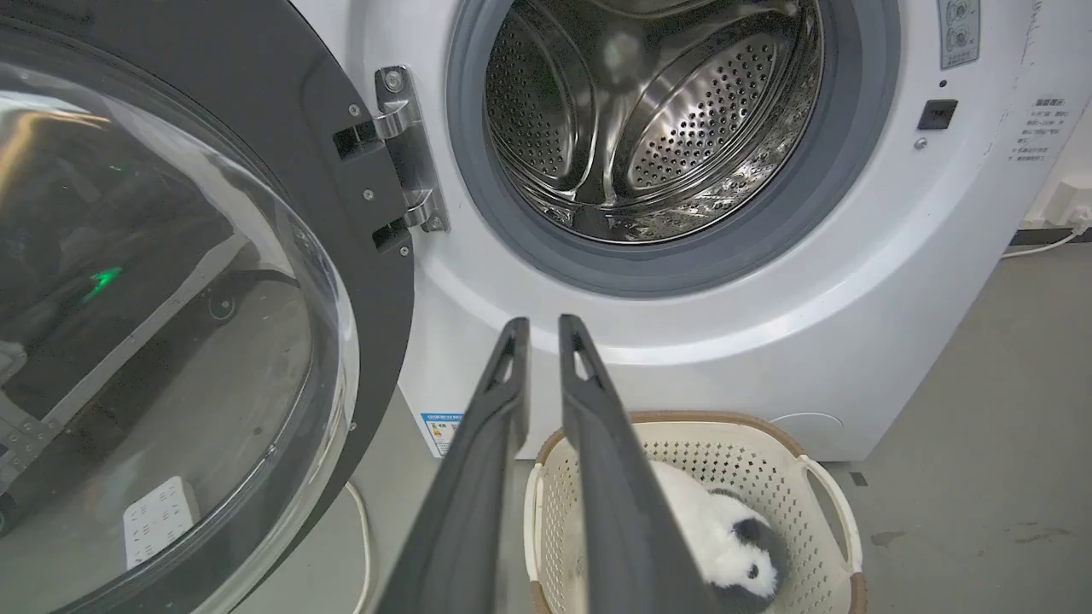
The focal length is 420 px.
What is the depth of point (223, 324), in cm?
26.5
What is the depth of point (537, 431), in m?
0.552
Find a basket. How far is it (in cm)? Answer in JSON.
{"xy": [729, 448], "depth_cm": 51.4}
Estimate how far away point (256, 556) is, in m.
0.233
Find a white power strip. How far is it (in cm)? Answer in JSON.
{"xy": [160, 517], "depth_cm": 27.0}
